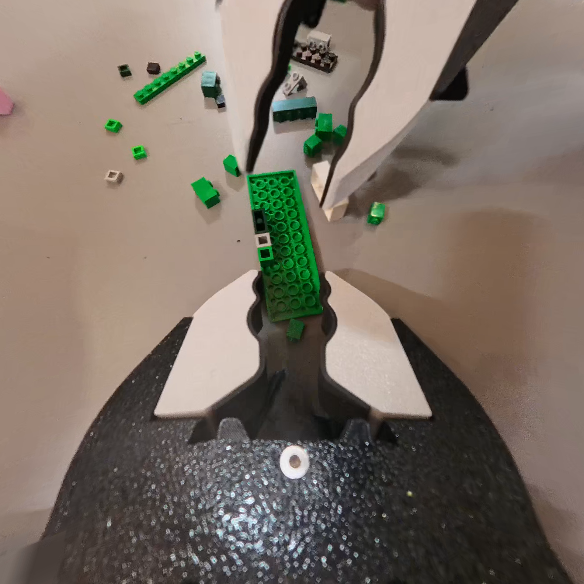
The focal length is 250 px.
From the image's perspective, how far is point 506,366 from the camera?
135 mm

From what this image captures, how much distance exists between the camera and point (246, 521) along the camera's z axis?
42mm

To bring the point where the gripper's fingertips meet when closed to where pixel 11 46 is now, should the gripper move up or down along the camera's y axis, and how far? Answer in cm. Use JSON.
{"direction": "up", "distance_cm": 18.6}

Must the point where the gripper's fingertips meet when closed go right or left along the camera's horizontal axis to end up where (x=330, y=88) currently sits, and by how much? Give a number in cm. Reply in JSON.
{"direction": "right", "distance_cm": 2.9}

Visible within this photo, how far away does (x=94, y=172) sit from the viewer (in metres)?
0.165

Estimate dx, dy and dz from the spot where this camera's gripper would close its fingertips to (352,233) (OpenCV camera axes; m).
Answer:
(0.038, -0.028, 0.012)

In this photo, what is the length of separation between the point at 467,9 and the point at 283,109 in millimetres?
122

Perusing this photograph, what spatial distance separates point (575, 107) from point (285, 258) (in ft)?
0.830

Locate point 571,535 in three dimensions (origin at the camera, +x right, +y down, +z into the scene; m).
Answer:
(0.131, 0.114, 0.114)

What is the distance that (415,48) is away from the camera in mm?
79

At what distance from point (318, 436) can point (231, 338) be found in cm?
7.8

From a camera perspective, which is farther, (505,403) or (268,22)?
(505,403)

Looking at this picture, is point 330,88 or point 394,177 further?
point 330,88

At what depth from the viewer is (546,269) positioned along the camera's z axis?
151 millimetres

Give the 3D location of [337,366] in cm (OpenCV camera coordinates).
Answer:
(1.4, 2.3, 7.5)

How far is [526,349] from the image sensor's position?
0.451 feet

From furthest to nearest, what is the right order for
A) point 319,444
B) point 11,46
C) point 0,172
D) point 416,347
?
point 11,46 > point 0,172 > point 416,347 > point 319,444

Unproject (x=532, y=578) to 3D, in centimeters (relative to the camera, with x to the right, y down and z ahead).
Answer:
(3.7, 4.3, 3.7)

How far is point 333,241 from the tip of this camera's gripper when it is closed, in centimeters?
3.6

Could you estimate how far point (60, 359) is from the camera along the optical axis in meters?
0.132

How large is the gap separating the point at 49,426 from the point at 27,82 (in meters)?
0.247

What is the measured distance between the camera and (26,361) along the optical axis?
0.432 ft

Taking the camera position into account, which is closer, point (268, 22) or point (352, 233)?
point (268, 22)

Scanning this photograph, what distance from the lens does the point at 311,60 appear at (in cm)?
19.1

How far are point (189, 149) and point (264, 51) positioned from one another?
0.103 m

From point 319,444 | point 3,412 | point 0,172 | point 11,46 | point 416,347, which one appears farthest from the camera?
point 11,46

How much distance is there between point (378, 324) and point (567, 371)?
0.131 meters
